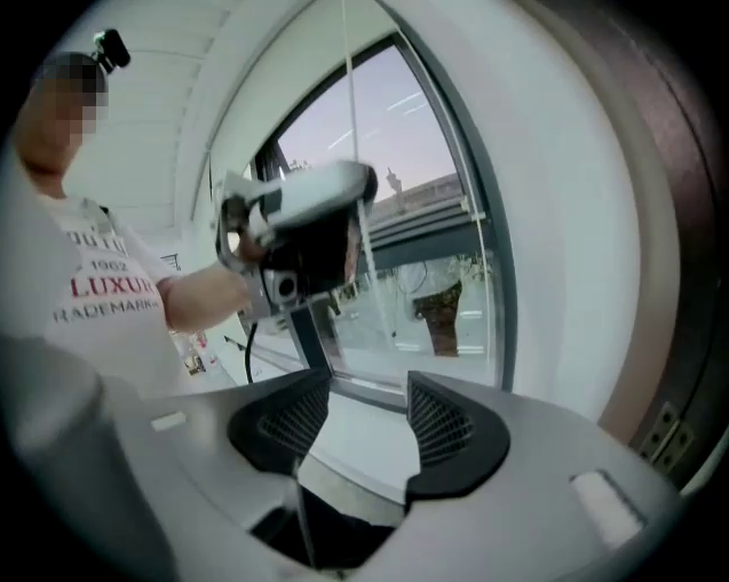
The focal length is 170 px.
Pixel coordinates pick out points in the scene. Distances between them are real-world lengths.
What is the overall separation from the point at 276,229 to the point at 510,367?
58.5 centimetres

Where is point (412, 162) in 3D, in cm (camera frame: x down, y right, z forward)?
(-36.3, 13.5, 41.1)

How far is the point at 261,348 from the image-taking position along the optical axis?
1.89m

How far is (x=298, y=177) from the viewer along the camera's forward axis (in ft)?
0.32

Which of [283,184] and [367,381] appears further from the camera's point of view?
[367,381]

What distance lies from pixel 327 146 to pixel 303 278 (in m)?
0.66

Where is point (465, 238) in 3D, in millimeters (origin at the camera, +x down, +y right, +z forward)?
(-129, 246, 376)

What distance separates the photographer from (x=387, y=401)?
0.70 metres

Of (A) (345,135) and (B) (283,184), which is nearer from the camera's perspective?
(B) (283,184)

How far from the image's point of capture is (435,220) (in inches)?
15.62

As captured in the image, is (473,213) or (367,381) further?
(367,381)

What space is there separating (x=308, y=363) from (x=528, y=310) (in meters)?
0.98

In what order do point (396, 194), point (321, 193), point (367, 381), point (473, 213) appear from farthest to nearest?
point (367, 381) → point (396, 194) → point (473, 213) → point (321, 193)

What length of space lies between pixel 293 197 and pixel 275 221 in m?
0.02

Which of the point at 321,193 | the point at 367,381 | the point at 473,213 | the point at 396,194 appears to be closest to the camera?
the point at 321,193

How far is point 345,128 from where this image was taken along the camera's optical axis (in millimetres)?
482

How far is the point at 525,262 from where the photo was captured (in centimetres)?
28.7

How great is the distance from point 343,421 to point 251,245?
85.3 cm

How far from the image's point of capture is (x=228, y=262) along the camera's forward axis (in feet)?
0.43

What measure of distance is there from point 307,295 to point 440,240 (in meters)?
0.37

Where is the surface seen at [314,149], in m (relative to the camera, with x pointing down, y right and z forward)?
(-0.584, -0.211, 0.576)

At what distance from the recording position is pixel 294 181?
100 mm

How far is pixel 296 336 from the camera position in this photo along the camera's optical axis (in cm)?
87.3
